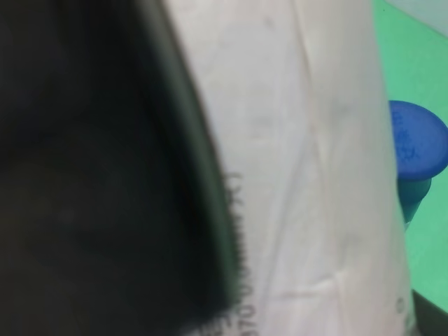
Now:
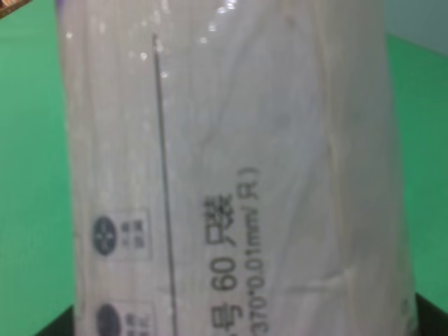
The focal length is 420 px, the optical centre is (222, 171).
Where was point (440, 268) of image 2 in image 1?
out of view
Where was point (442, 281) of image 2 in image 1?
out of view
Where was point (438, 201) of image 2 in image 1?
out of view
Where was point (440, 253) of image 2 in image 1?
out of view
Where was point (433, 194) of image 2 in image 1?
out of view
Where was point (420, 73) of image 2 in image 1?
out of view
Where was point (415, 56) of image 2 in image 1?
out of view
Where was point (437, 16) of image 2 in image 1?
out of view
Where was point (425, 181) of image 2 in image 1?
out of view
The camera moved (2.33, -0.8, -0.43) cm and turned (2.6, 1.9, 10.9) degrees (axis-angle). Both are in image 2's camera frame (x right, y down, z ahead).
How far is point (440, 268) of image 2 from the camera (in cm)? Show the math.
Match in image 1: out of view, so can't triangulate
Estimated depth ≈ 35.3 cm
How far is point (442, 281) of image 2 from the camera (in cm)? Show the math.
Match in image 1: out of view, so can't triangulate
Estimated depth ≈ 34.6 cm
